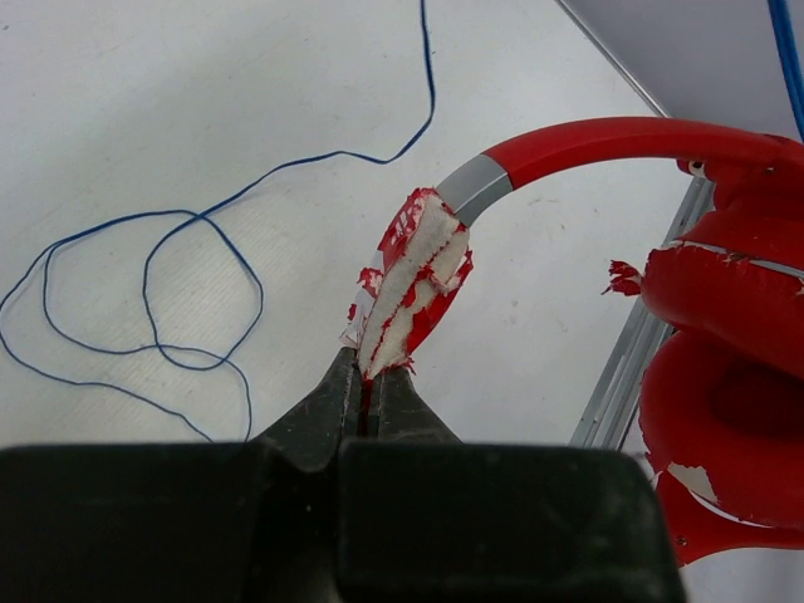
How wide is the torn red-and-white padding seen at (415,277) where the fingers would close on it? 2.1 centimetres
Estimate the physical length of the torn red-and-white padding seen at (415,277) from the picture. 4.3 centimetres
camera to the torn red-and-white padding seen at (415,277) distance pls 11.3 centimetres
